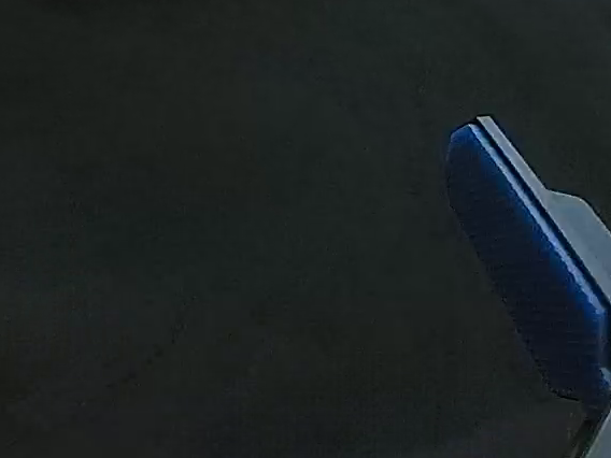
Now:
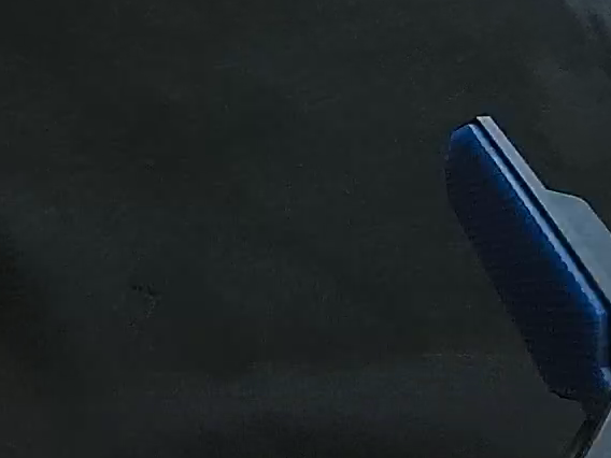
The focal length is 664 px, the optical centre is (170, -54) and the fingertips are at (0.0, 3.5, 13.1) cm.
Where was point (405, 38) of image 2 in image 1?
[451, 40]
